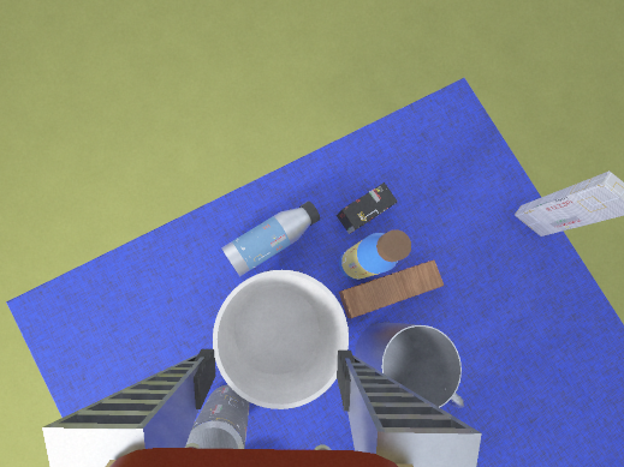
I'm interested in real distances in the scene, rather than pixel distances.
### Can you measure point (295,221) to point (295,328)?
~14.0 cm

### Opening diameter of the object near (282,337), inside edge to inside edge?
~13.0 cm

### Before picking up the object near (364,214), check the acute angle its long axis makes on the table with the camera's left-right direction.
~34 degrees

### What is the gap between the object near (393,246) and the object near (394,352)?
~6.3 cm

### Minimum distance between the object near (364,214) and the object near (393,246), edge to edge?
~2.1 cm

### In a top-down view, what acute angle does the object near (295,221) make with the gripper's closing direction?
~34 degrees

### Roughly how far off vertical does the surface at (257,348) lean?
~90 degrees

